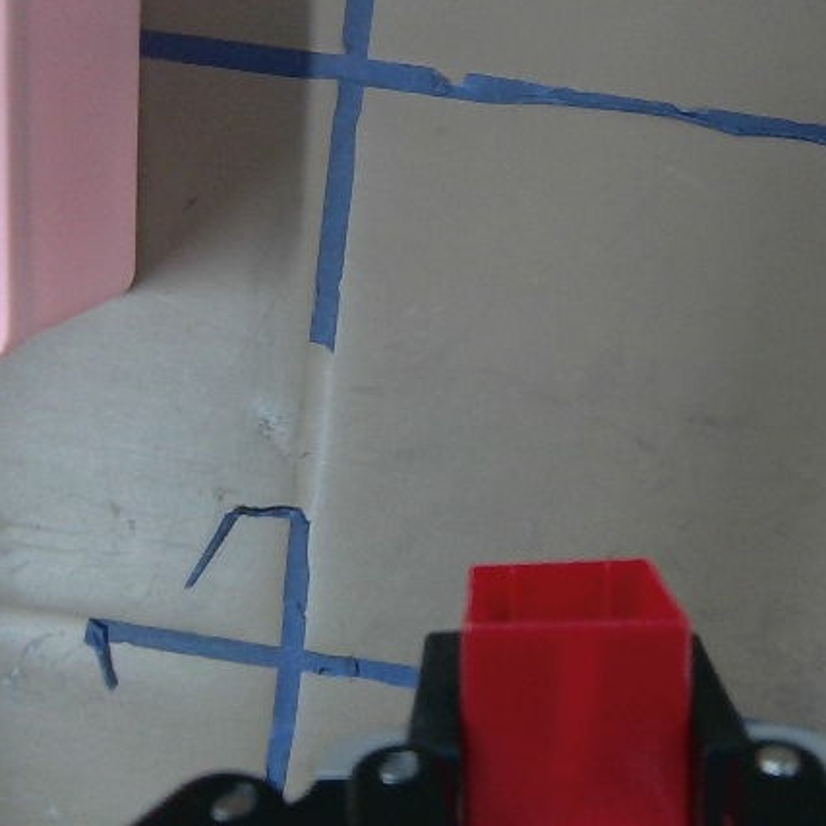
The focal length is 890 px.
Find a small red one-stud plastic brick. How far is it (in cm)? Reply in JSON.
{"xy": [575, 649], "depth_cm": 12.2}
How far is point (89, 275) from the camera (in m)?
0.300
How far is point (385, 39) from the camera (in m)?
0.327
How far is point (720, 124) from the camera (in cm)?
32.8
